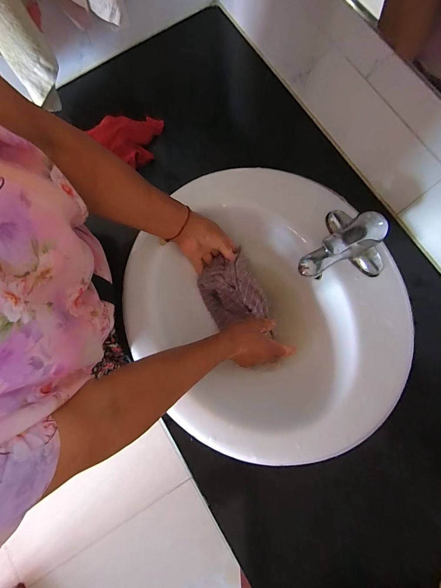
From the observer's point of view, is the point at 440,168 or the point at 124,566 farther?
the point at 124,566

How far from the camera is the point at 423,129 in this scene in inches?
14.61

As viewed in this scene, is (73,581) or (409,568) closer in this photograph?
(409,568)

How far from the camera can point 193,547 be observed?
1174 mm

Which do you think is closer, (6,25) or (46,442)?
(46,442)

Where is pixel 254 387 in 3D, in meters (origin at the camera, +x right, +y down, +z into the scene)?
(0.060, 0.165, 0.493)

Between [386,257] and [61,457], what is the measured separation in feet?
1.64

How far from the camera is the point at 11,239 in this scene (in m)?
0.21

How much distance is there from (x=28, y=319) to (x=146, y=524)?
1.39 meters

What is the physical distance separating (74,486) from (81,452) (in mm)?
1250

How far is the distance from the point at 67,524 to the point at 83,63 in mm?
1539

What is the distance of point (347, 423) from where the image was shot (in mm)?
423

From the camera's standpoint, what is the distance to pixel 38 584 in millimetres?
1095

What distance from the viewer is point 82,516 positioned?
3.706ft

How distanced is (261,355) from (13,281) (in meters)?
0.36

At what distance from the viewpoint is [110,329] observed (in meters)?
0.42

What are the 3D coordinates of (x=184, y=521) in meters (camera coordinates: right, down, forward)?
(-0.155, 0.972, 1.200)

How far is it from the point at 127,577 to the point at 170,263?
4.425ft

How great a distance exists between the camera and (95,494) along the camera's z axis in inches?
45.50

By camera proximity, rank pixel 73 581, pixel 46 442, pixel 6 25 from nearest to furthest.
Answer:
pixel 46 442 < pixel 6 25 < pixel 73 581

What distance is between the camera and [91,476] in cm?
117.7

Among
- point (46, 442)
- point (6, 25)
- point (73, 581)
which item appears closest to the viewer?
point (46, 442)

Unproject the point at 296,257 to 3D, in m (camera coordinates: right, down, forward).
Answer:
(0.147, -0.070, 0.544)
